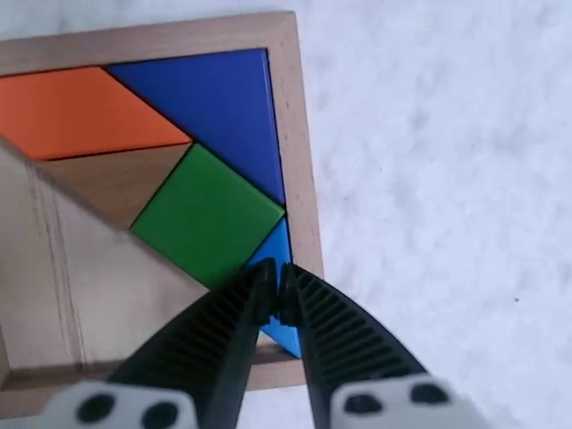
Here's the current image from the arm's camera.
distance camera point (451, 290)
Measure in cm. approximately 14.8 cm
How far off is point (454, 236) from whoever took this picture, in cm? approximately 14.5 cm
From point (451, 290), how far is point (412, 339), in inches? approximately 0.9 in
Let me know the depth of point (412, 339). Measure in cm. approximately 14.9 cm
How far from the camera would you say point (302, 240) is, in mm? approximately 137 mm
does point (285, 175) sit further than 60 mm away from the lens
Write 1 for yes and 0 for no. 1
